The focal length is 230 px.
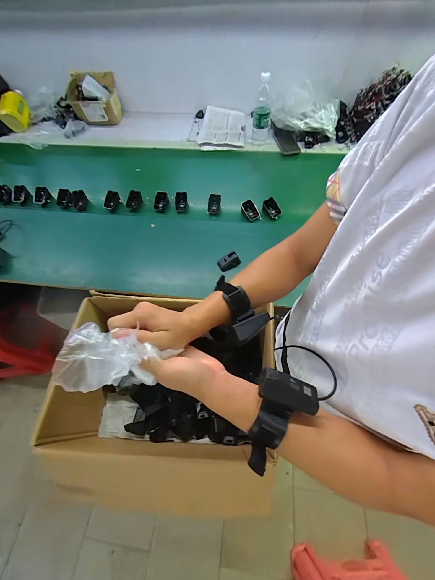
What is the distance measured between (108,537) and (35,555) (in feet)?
1.158

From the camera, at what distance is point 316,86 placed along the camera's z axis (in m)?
0.924

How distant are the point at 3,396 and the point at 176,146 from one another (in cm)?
160.2

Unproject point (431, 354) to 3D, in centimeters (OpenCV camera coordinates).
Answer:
(17.2, 5.2, 18.5)

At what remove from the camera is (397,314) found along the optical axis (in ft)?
0.693

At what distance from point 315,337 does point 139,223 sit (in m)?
0.724

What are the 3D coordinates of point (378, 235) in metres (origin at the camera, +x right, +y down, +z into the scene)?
(0.154, -0.052, 0.220)

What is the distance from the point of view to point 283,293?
1.276 feet

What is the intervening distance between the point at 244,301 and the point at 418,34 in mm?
1362

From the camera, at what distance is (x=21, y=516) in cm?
112.9

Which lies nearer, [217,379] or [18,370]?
[217,379]

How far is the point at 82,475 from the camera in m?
0.488

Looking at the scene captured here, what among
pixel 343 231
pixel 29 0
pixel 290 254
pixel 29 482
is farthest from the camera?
pixel 29 482

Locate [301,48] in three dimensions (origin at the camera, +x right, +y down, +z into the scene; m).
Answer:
(0.311, -0.890, 0.847)

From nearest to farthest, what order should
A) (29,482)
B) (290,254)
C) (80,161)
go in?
(290,254) → (80,161) → (29,482)

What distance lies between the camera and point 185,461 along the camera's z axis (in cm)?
45.6

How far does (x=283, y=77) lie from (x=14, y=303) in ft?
5.249

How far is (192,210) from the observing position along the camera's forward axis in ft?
2.745

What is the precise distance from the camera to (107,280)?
33.12 inches

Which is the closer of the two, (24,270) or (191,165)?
(24,270)

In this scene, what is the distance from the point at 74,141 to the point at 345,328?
131.5cm

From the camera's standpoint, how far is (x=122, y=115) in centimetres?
106.9

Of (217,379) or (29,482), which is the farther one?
(29,482)
